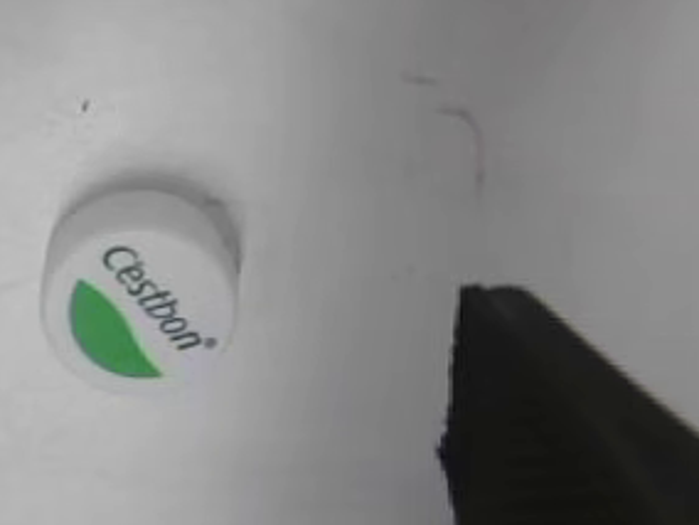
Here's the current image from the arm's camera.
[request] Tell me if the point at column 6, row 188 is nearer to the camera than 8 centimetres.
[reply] No
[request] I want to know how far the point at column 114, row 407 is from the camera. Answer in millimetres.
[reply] About 207 millimetres
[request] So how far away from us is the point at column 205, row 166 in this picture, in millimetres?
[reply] About 187 millimetres
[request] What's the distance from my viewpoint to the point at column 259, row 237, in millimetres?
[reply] About 195 millimetres
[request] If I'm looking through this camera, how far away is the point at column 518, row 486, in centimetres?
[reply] About 10.7 centimetres
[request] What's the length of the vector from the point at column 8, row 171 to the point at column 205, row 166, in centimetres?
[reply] About 3.1 centimetres
